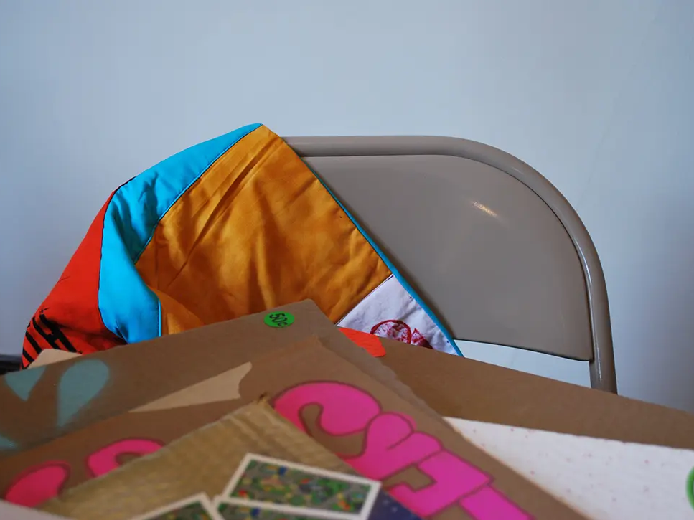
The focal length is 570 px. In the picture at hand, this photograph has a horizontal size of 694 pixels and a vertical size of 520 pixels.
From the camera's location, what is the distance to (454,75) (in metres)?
1.00

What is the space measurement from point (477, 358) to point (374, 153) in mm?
622

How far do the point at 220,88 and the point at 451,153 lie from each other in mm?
592

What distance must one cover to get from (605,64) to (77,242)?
1119 millimetres

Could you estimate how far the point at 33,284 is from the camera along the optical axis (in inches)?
52.1

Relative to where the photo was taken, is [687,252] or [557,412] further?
[687,252]

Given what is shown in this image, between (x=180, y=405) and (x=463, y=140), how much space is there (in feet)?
1.65

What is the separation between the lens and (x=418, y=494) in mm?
227

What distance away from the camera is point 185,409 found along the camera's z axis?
27cm

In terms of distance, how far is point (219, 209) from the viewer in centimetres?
67

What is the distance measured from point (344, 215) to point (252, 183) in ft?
0.38

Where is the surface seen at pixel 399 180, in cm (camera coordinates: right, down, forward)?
(6, -9, 68)

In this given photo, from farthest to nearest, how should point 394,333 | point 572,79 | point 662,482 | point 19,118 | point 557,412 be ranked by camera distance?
point 19,118
point 572,79
point 394,333
point 557,412
point 662,482

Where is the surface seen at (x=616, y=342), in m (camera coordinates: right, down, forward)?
(0.51, 0.16, 1.09)

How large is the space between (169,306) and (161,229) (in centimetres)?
14

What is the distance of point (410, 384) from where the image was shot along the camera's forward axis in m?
0.33

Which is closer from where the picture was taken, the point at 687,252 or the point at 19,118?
the point at 687,252

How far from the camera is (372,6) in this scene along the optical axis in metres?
0.99

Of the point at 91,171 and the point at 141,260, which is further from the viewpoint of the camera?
the point at 91,171

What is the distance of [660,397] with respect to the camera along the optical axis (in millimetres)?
1116

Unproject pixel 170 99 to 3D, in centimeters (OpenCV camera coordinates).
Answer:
(-35, -32, 112)

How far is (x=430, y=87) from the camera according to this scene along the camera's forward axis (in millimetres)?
1014

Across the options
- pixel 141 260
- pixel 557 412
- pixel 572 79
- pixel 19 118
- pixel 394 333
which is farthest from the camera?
pixel 19 118
